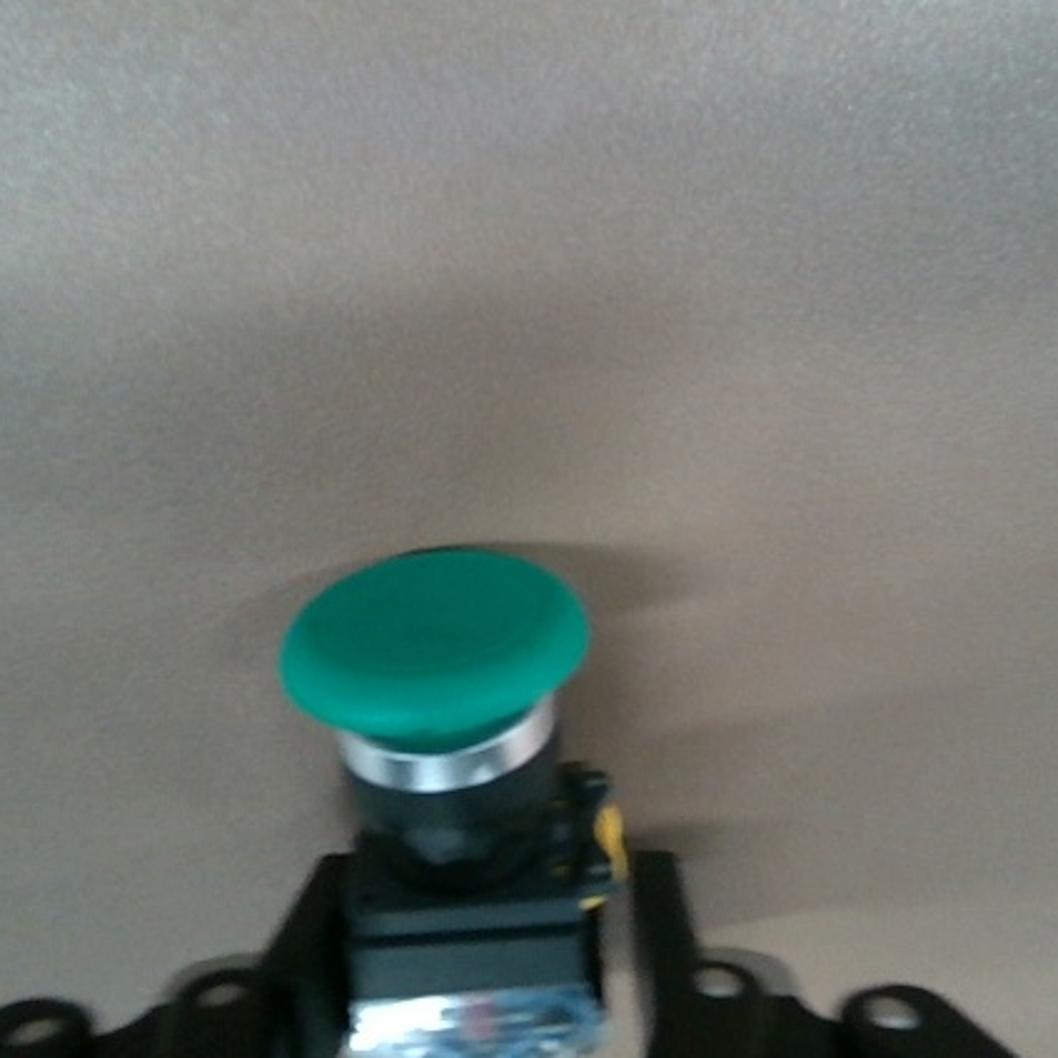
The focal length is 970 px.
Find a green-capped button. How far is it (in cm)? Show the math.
Position in the image: (422, 652)
Edge pixels: (283, 651), (585, 651)
Span in pixels = 585 - 283 = 302 px
Actual span ≈ 3.6 cm
Depth = focal length · actual span / span in pixels = 970 · 3.6 / 302 = 11.6 cm
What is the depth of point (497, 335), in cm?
12.6
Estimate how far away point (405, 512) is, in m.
0.135
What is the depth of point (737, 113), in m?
0.117
